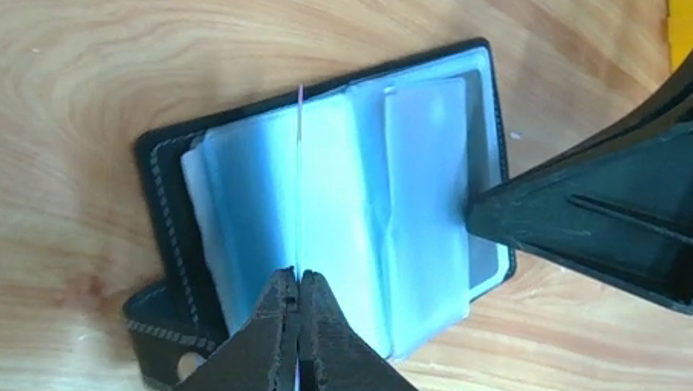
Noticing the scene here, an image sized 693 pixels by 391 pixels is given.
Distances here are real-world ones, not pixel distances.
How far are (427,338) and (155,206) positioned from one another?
4.61 inches

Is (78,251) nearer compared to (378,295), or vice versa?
(78,251)

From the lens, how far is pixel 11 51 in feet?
0.505

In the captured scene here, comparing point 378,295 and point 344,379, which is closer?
point 344,379

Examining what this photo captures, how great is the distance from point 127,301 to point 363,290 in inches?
3.04

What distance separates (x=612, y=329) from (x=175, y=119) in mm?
285

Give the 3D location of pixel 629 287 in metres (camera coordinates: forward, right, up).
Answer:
(0.231, 0.096, -0.032)

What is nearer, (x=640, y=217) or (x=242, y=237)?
(x=242, y=237)

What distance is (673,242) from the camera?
0.231m

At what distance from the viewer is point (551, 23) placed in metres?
0.310

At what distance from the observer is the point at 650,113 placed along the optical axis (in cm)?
23.8

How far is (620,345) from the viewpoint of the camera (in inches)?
14.95

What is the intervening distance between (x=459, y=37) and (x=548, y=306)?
140 millimetres

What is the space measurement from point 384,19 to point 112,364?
147mm

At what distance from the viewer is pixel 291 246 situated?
0.631ft

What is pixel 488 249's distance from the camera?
269 mm

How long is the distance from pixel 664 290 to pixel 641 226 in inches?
0.93

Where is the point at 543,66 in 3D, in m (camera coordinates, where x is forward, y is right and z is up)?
(0.308, 0.089, 0.059)

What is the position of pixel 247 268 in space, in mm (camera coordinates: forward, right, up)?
(186, -28, -21)

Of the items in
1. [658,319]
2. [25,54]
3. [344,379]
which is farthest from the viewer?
[658,319]

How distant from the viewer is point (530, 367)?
0.317 metres

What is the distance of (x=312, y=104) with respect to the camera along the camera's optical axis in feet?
0.672

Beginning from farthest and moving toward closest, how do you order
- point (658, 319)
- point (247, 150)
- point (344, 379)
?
point (658, 319) > point (247, 150) > point (344, 379)
